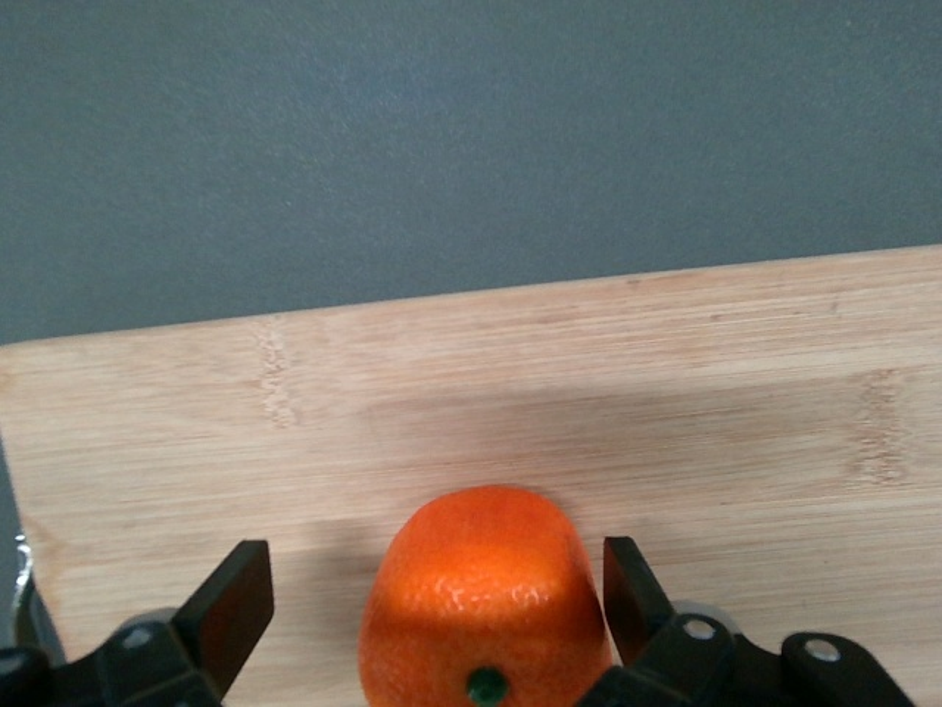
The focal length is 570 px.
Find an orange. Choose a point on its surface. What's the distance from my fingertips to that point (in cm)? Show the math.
Where the fingertips would meet: at (439, 575), depth ≈ 16.4 cm
Orange: at (482, 617), depth ≈ 12.8 cm
Ahead = object depth − fingertip depth = 12.8 − 16.4 = -3.6 cm
Right of the fingertips ≈ 1.2 cm
Down from the fingertips ≈ -0.4 cm
Distance = √(ahead² + right² + down²) = √((-3.6)² + 1.2² + (-0.4)²) = 3.8 cm
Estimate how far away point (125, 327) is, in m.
0.188
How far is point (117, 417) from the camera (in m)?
0.178
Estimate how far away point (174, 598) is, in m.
0.187
